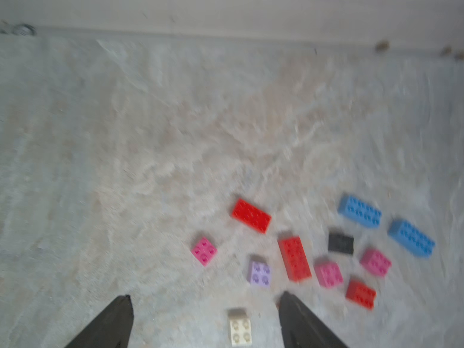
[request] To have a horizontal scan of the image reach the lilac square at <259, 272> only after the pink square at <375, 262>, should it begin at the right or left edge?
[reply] right
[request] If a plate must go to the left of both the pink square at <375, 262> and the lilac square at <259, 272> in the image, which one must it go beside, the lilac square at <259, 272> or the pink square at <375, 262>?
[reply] the lilac square
